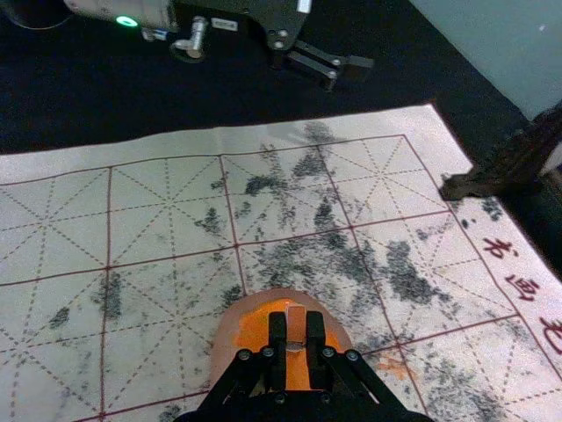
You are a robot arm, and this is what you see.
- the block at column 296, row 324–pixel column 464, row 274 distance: 19 cm
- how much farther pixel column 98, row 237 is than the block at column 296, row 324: 12 cm
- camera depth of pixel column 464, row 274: 27 cm
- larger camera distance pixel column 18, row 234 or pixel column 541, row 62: pixel column 541, row 62
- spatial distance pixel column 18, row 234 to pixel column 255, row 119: 23 cm
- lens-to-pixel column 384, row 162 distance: 34 cm
